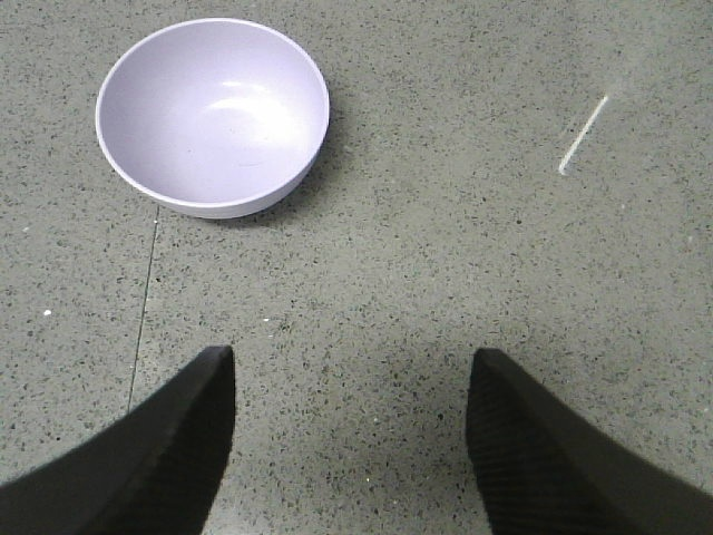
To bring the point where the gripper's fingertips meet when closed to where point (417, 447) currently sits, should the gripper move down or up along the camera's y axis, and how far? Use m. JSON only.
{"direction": "down", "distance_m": 0.080}

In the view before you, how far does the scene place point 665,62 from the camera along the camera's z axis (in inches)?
16.83

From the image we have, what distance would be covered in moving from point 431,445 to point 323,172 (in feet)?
0.609

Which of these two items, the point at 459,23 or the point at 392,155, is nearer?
the point at 392,155

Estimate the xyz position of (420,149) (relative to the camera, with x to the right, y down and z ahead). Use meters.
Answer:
(0.046, -0.070, 0.387)

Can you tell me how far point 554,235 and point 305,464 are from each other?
8.30 inches

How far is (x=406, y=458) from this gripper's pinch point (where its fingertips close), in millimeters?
206

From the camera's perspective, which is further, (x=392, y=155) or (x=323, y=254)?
(x=392, y=155)

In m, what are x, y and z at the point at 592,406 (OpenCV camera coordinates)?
(0.137, 0.090, 0.321)

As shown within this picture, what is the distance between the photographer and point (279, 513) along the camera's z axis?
11.50 inches

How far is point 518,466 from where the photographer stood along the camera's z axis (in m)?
0.091

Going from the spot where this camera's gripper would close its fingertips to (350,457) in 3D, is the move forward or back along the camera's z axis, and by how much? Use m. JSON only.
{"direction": "forward", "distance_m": 0.184}

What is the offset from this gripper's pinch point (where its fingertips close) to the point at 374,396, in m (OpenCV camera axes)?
(0.012, 0.054, 0.197)

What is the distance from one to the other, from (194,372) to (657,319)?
32.6 cm

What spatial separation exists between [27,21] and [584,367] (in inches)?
18.04

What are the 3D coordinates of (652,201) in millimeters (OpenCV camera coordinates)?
(202, -33, 377)

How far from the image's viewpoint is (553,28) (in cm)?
43.7

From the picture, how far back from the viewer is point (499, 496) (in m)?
0.100

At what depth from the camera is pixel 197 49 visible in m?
0.354

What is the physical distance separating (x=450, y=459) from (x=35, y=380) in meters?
0.236

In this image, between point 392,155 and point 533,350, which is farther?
point 392,155

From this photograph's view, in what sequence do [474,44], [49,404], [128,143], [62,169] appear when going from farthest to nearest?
1. [474,44]
2. [62,169]
3. [128,143]
4. [49,404]

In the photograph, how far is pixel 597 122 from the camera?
402 millimetres

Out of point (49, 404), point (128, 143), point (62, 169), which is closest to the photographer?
point (49, 404)

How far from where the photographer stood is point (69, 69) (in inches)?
15.72

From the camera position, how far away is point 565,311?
1.125ft

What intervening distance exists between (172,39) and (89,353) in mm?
196
